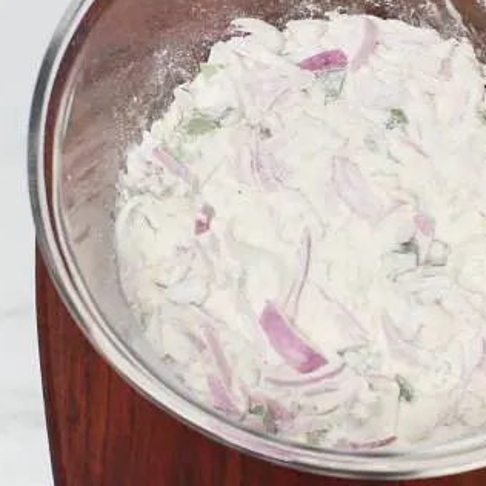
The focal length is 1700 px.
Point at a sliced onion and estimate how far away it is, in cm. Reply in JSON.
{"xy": [306, 379], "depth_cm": 60.0}
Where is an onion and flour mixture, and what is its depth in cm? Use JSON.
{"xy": [357, 231], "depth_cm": 62.0}
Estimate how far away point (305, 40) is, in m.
0.655
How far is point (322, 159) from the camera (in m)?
0.632
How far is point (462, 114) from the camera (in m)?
0.642
